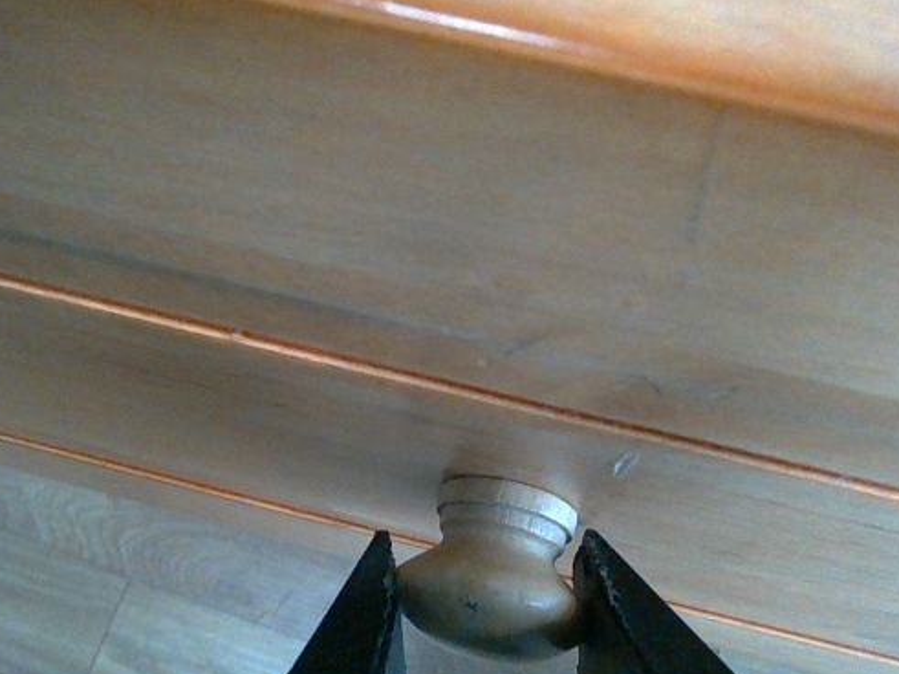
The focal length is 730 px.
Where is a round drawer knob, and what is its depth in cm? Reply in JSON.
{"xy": [493, 568], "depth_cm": 8.5}
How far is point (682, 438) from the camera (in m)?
0.073
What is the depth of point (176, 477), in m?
0.130
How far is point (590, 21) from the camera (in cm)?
4.4
